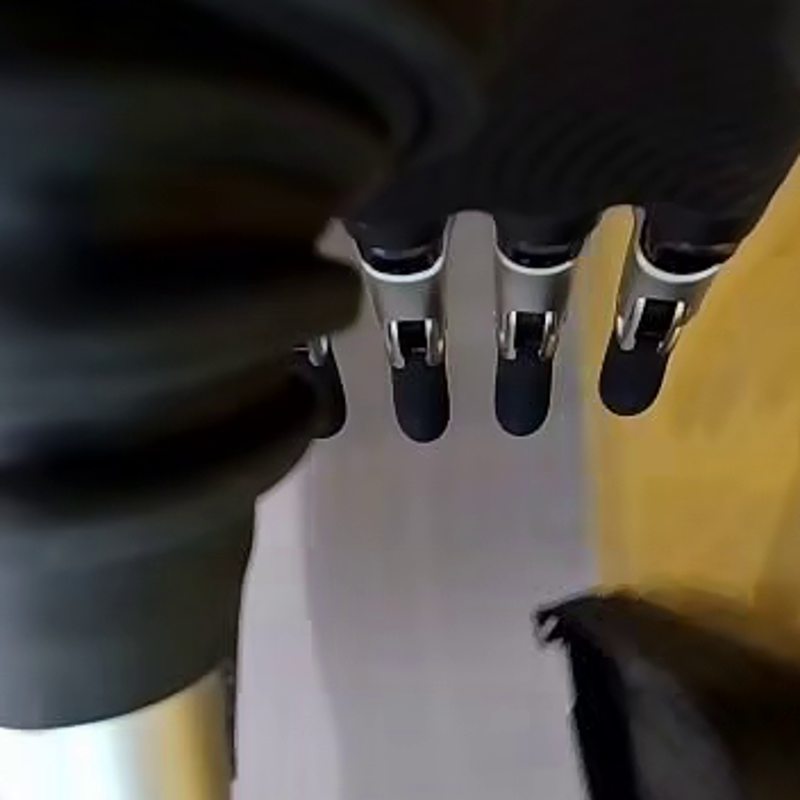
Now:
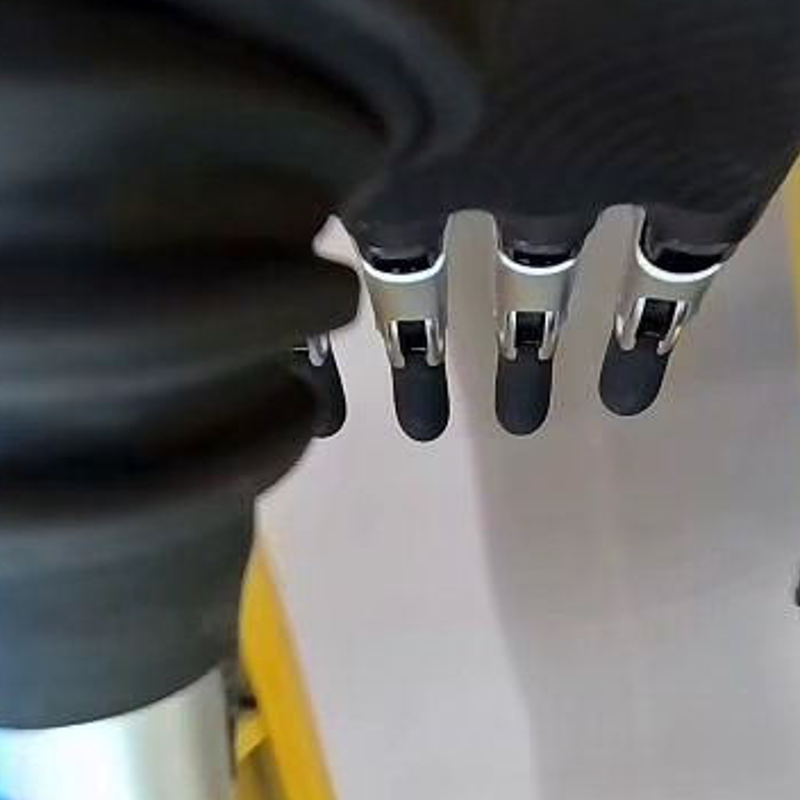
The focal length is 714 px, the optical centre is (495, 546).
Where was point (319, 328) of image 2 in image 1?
on the gripper
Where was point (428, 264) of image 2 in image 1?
on the gripper
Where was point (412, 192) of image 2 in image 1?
on the gripper
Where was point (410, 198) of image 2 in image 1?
on the gripper
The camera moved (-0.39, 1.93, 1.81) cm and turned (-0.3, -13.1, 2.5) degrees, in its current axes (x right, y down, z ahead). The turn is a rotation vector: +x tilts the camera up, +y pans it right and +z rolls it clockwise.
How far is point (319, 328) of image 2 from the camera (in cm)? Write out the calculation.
Match in image 1: it moves with the camera, so can't triangulate
Depth by eye ≈ 6.2 cm
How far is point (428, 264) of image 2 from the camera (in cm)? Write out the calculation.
Match in image 1: it moves with the camera, so can't triangulate
Depth by eye ≈ 14.0 cm
